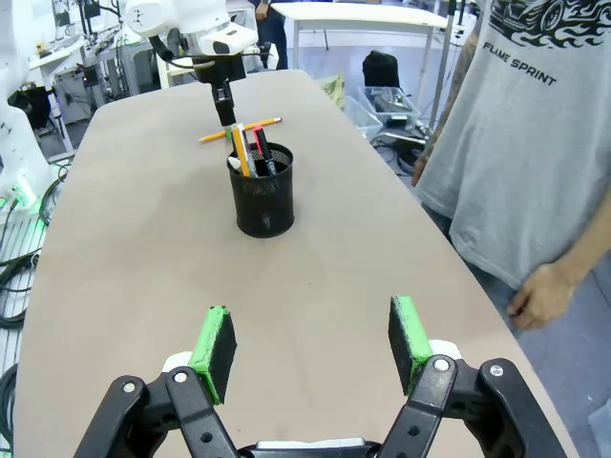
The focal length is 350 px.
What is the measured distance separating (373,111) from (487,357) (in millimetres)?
2270

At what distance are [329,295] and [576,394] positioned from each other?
1.506m

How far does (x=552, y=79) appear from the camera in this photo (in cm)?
32.9

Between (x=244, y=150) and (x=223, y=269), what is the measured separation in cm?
14.6

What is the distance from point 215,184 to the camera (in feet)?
1.744

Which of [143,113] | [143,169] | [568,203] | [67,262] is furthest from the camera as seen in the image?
[143,113]

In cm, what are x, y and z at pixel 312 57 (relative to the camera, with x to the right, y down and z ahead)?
(7.3, -199.8, 351.2)

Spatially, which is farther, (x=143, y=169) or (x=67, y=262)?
(x=143, y=169)

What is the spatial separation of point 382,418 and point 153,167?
1.752 feet

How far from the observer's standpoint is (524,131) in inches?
15.71

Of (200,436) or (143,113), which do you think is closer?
(200,436)

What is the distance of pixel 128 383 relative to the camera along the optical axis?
91 millimetres

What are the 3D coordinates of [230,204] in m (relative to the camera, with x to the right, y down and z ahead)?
(-0.111, -0.047, 0.498)

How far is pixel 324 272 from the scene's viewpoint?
41.2 centimetres

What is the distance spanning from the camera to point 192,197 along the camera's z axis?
1.670 ft

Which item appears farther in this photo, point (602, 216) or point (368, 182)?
point (368, 182)

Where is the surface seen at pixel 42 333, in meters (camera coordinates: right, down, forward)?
(-0.331, 0.121, 0.333)

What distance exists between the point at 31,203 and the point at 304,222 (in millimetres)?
730

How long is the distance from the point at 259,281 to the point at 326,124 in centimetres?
40.2

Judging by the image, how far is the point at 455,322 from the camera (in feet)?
1.183

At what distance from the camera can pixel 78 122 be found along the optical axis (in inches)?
103.62

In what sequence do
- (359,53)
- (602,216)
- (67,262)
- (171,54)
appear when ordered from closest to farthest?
(602,216) → (67,262) → (171,54) → (359,53)

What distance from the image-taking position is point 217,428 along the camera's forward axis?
7.7 centimetres
